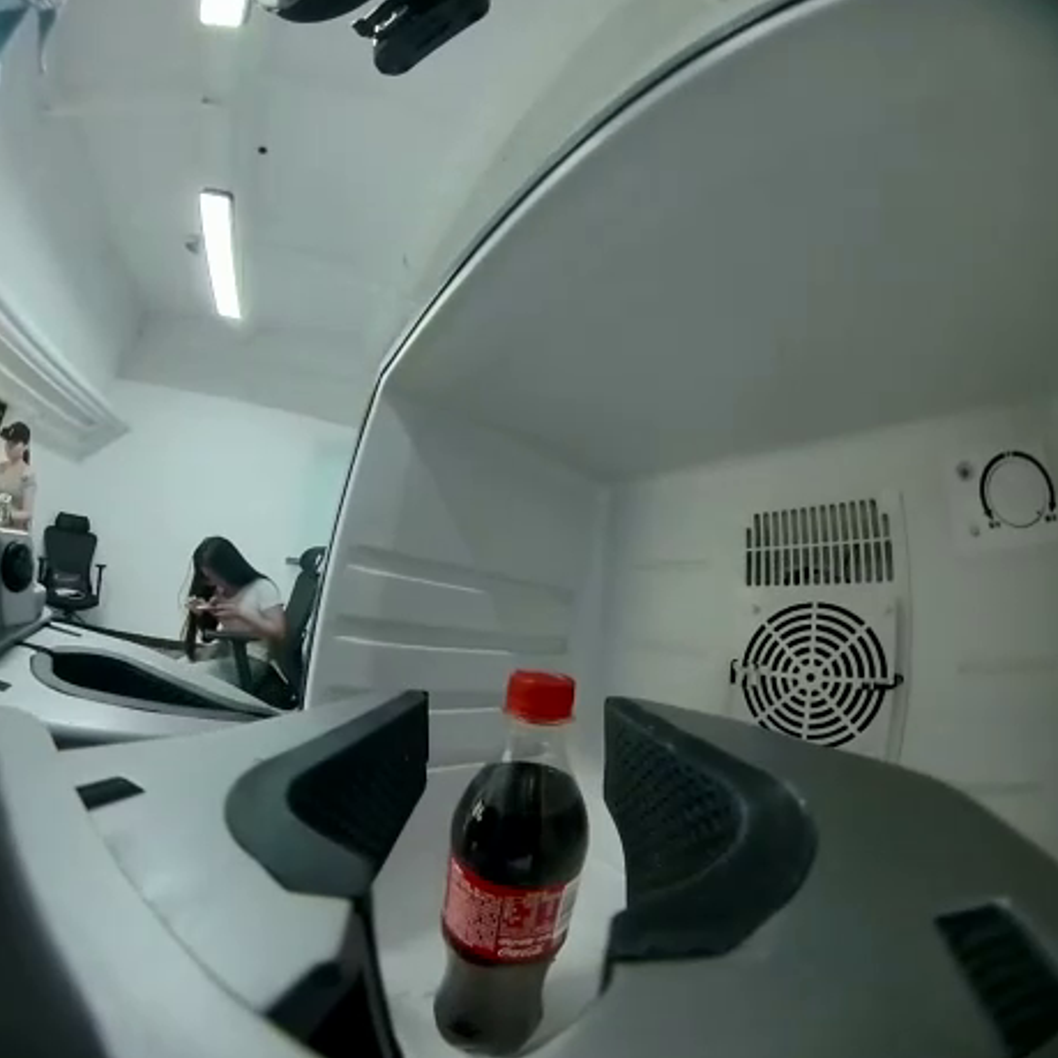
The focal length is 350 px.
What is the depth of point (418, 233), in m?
2.027
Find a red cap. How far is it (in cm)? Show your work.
Location: (540, 697)
Edges: (505, 697), (572, 697)
Span in the image = 572 - 505 = 67 px
Real span: about 2.7 cm
Depth = focal length * real span / span in the image = 350 * 2.7 / 67 = 14.1 cm
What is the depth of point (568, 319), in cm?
13.2
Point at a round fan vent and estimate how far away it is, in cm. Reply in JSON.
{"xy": [817, 676], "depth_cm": 15.2}
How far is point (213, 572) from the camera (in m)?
1.215
